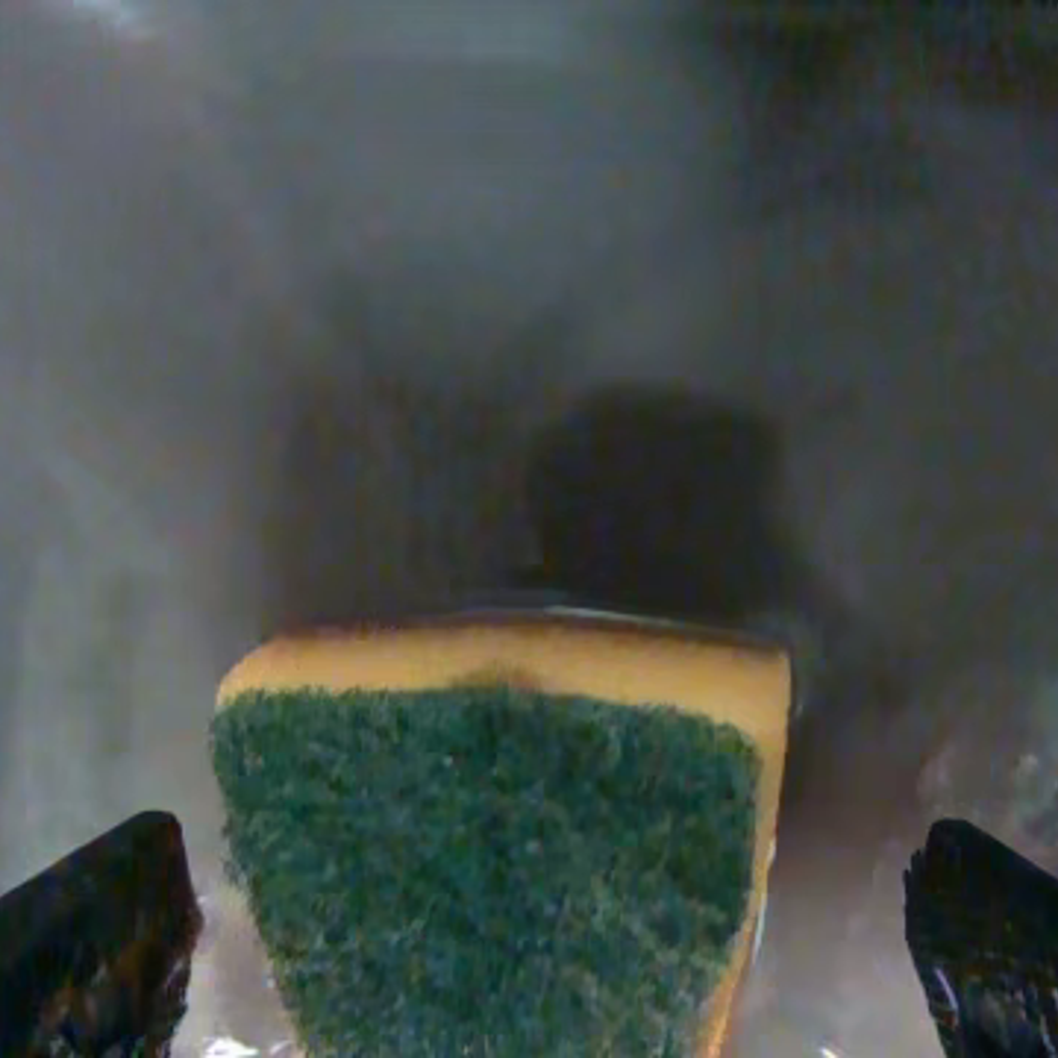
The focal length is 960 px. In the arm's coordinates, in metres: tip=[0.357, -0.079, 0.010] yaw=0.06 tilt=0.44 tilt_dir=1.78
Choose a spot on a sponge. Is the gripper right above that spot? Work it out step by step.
Sponge: pixel (501, 774)
Where the gripper would land: (544, 868)
Error right in the picture ≈ -0.003 m
Error up in the picture ≈ 0.012 m
Picture right, in the arm's axes = (cos(yaw), sin(yaw)) = (cos(0.06), sin(0.06)) = (0.998, 0.060)
Picture up, in the arm's axes = (-sin(yaw), cos(yaw)) = (-0.060, 0.998)
Move = error right × picture right + error up × picture up = -0.003 × (0.998, 0.060) + 0.012 × (-0.060, 0.998) = (-0.004, 0.012) m
Goal = tip + move = (0.357, -0.079) + (-0.004, 0.012) = (0.353, -0.067) m
Distance to move = √((-0.004)² + 0.012²) = 0.013 m
Lined up (within 0.02 m)? 0.013 < 0.02, so yes
